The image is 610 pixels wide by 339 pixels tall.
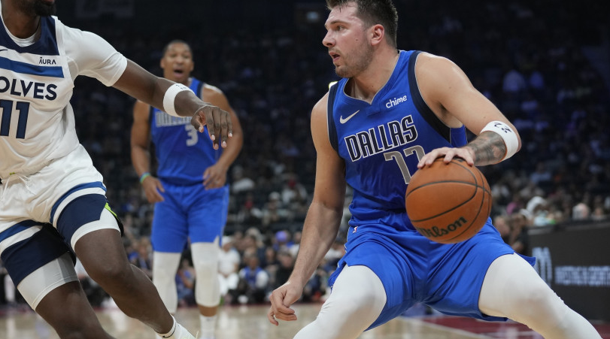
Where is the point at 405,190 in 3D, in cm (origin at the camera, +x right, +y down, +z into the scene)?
(41, 9, 343)

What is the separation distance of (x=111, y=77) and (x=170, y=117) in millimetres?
2843

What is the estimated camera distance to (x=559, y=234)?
10595mm

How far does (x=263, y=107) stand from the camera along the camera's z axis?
22.7 meters

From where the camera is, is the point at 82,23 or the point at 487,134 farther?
the point at 82,23

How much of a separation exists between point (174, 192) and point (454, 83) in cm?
391

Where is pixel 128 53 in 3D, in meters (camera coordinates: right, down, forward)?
(-5.03, -3.30, 23.52)

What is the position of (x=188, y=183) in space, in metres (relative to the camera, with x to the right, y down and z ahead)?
(-0.95, 0.12, 6.74)

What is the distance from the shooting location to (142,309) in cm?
341

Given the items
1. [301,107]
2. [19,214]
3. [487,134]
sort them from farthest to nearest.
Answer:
1. [301,107]
2. [19,214]
3. [487,134]

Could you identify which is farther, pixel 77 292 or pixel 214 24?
pixel 214 24

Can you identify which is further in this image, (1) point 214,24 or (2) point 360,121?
(1) point 214,24

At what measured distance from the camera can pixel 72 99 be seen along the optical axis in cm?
2284

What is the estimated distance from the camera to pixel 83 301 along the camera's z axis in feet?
11.3

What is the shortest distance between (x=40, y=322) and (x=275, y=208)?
21.4 ft

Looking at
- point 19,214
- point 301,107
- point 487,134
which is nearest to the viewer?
point 487,134

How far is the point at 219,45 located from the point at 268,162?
18.6 ft

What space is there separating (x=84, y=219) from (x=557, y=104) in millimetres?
19985

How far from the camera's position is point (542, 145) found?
2026cm

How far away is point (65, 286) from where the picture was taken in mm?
3444

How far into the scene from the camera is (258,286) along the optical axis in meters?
15.6

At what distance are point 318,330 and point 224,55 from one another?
21516 mm

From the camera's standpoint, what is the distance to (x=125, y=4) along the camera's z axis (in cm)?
2511
